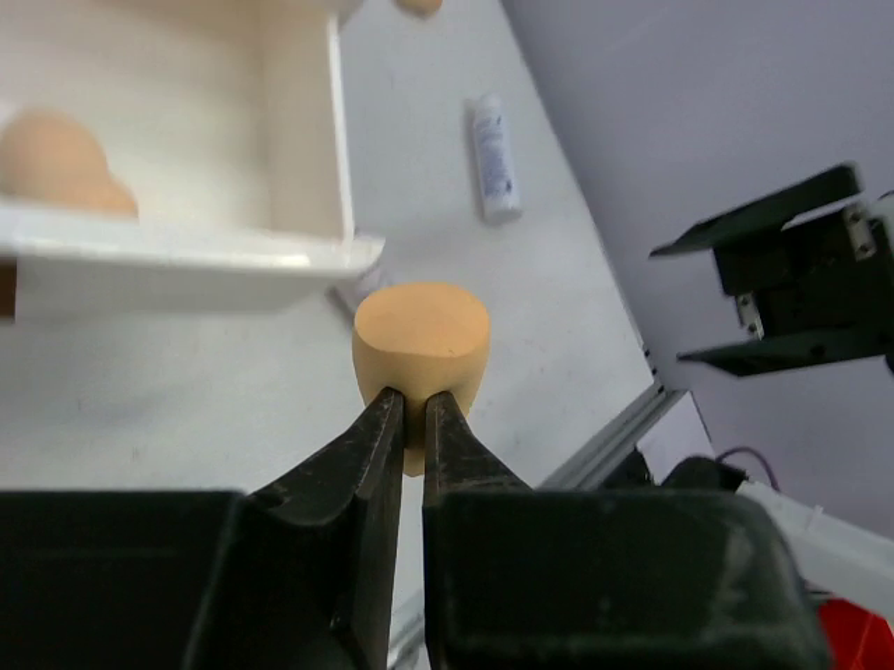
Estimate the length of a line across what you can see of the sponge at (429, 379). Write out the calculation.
Actual size: about 3.3 cm
Endpoints: (358, 379), (481, 379)
Apparent size = 481 - 358 = 123 px
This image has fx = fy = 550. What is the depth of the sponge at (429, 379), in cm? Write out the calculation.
Depth = focal length * actual size / apparent size = 550 * 3.3 / 123 = 14.8 cm
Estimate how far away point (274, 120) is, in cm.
27.4
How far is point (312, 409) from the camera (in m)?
0.439
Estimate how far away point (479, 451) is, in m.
0.098
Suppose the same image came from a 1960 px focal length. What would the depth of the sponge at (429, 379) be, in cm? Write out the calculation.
Depth = focal length * actual size / apparent size = 1960 * 3.3 / 123 = 52.6 cm
